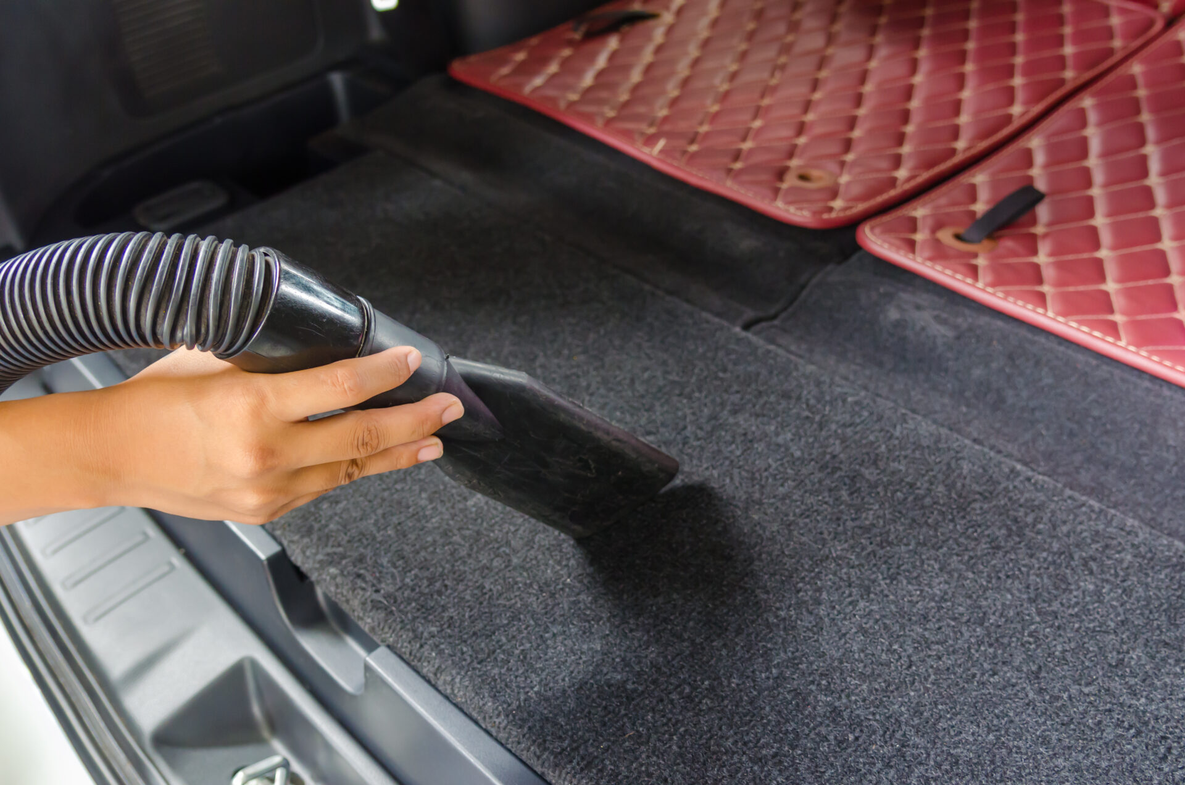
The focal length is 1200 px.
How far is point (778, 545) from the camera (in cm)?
63.5
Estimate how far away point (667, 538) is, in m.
0.64
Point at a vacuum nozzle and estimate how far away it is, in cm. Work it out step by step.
Pixel: (495, 402)
Endpoints: (271, 302), (641, 502)
Size in the image = sqrt((641 - 271)**2 + (502 - 302)**2) = 421 px
Actual size ~ 20.6 cm
Depth = focal length * actual size / size in the image = 1200 * 20.6 / 421 = 58.7 cm
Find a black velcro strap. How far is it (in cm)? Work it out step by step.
Pixel: (608, 21)
Endpoints: (573, 29), (660, 15)
Size in the image = sqrt((660 - 573)**2 + (29 - 15)**2) = 88 px
Actual size ~ 7.8 cm
Depth = focal length * actual size / size in the image = 1200 * 7.8 / 88 = 106.4 cm
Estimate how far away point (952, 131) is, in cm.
88.6
